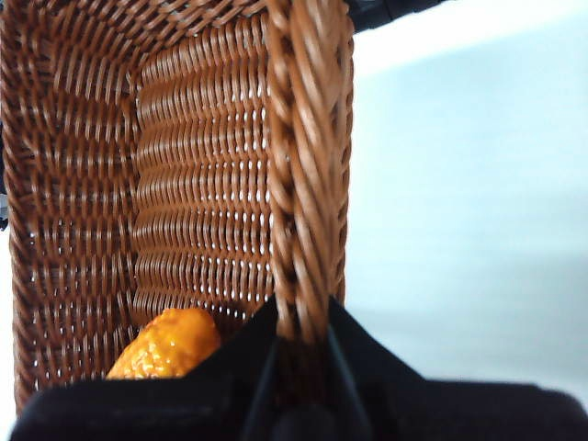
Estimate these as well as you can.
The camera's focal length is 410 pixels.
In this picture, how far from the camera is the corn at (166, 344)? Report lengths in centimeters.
16.5

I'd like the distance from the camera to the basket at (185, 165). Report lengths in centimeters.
20.8

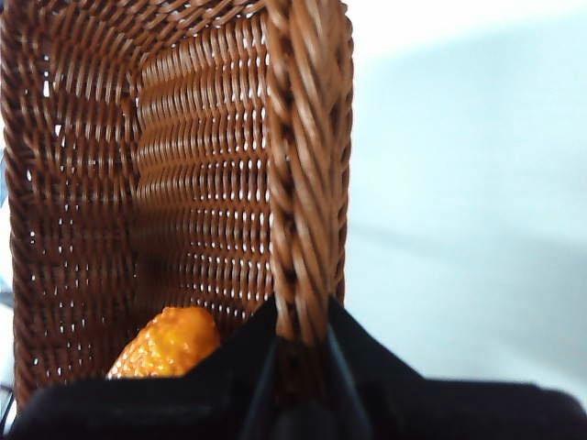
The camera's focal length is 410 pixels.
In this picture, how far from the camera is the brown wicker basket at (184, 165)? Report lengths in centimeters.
21.8

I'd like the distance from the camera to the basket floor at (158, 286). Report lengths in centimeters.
23.3

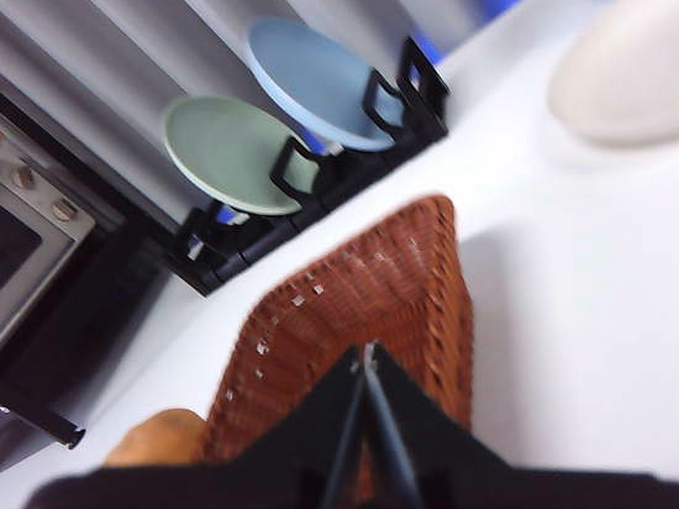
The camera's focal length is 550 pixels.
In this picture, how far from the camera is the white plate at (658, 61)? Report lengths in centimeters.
39.7

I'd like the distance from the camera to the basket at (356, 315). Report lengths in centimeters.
43.4

